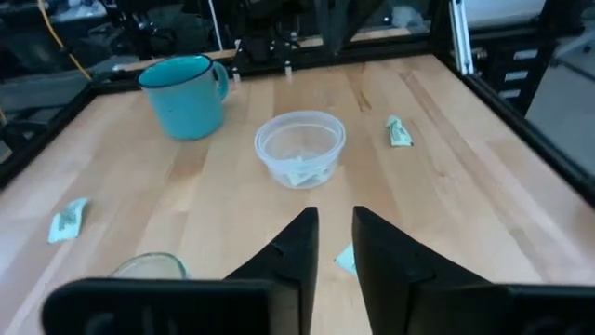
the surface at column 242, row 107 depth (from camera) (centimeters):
53.0
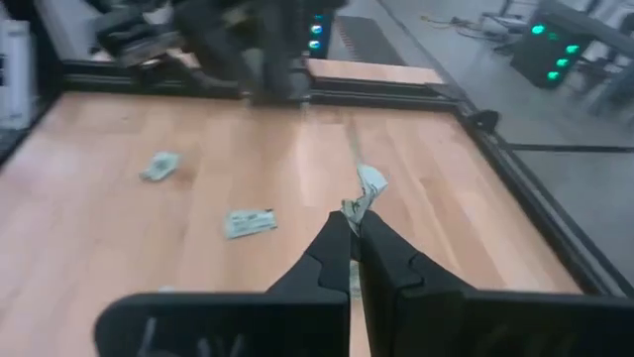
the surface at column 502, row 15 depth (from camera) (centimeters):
391.3
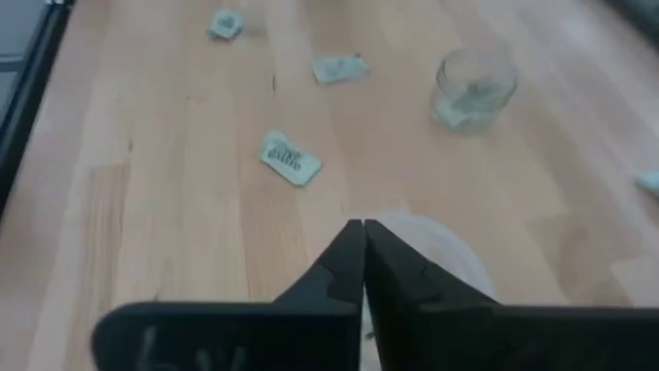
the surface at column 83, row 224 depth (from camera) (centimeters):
26.2
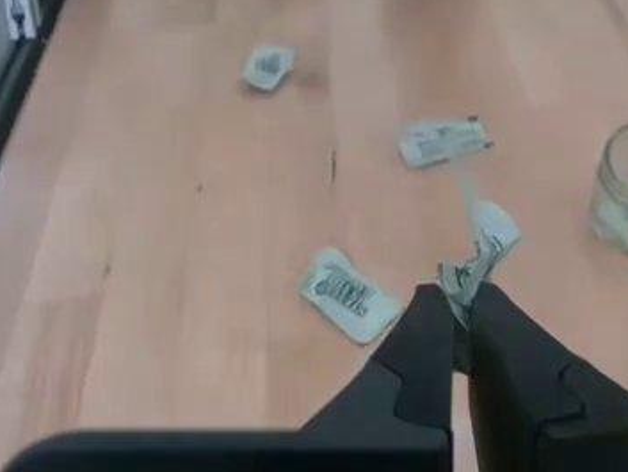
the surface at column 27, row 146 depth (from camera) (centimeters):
43.4
